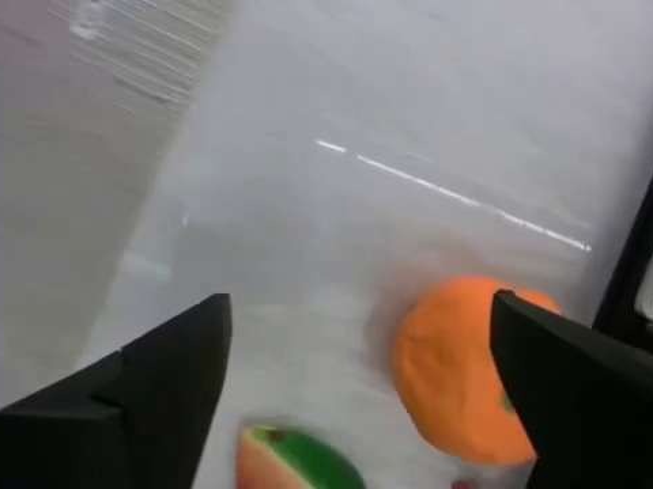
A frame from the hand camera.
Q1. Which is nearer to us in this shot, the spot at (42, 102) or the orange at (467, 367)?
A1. Of the spot at (42, 102) and the orange at (467, 367), the shallower in depth is the orange at (467, 367).

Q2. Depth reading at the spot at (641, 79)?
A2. The camera sees the spot at (641, 79) at a depth of 20.1 centimeters.

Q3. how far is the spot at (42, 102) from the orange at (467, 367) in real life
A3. The straight-line distance between the orange at (467, 367) and the spot at (42, 102) is 20.5 centimeters.

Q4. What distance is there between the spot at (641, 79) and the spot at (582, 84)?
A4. The distance of the spot at (641, 79) from the spot at (582, 84) is about 2.8 centimeters.

